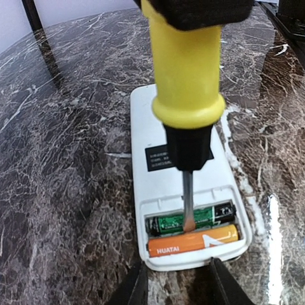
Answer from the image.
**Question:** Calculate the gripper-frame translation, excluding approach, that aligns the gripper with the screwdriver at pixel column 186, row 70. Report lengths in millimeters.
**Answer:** Right 0 millimetres / up 85 millimetres

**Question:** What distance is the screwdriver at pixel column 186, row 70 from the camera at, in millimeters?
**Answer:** About 43 millimetres

